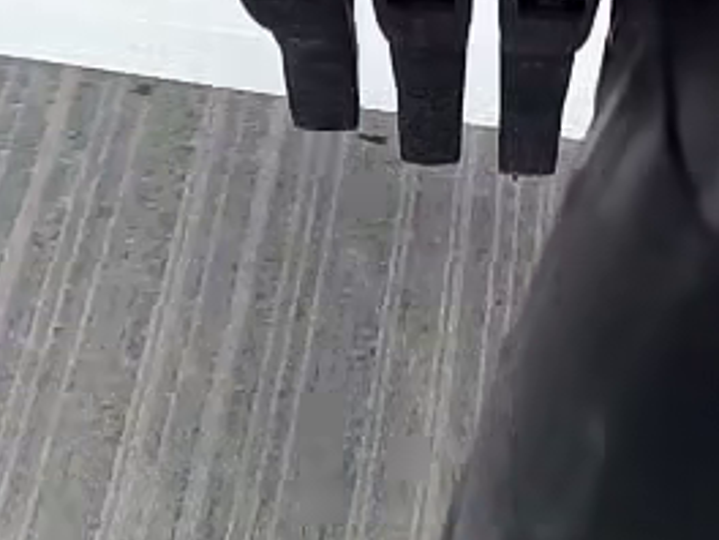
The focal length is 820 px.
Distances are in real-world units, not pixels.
Calculate the distance from pixel (178, 91) to pixel (363, 140). Tell me briefly.

About 17.3 cm.

Does pixel (134, 23) fall at a range of less than 150 cm from the camera? Answer yes or no.

yes

Depth reading at pixel (349, 527)? Tell me briefly.

I'd say 67.2 cm.

